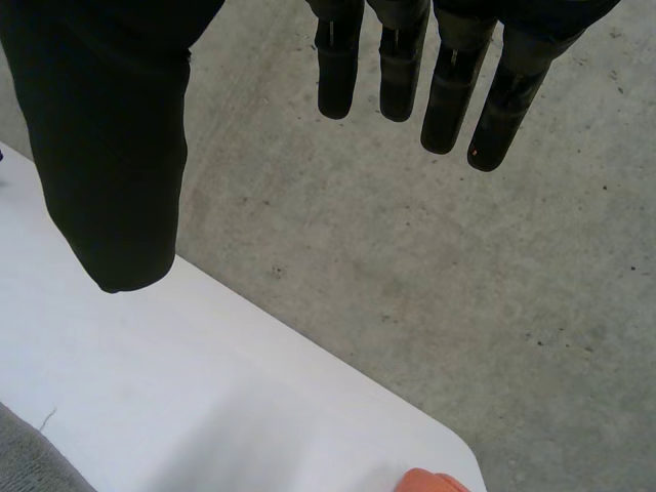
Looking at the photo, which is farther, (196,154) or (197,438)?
(196,154)

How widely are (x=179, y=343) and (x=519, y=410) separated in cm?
55.9

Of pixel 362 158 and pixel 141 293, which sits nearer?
pixel 141 293

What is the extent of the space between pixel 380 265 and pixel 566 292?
0.296m

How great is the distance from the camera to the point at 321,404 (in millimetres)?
543

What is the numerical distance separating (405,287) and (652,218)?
384mm

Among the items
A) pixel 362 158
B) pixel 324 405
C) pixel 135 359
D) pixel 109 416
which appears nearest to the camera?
pixel 109 416

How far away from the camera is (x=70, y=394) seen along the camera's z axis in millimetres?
344

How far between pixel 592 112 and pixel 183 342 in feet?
2.182

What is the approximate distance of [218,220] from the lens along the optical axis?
71.4cm

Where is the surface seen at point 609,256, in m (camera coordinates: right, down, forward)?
(0.442, 0.022, 0.620)

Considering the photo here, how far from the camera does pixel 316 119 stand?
0.663m

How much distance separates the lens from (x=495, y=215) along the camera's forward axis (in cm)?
63.9

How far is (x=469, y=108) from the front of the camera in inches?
24.49

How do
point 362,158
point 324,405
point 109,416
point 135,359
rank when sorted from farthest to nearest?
point 362,158 → point 324,405 → point 135,359 → point 109,416

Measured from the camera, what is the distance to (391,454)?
0.524 m

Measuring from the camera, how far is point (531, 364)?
0.661m

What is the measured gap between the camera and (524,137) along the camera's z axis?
24.30 inches

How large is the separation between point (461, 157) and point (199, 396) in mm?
504

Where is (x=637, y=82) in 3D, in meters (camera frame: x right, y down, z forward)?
(0.456, -0.234, 0.584)

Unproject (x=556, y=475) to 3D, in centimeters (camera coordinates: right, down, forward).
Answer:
(39.3, 39.4, 67.8)

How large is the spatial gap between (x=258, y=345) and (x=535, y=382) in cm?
45.8
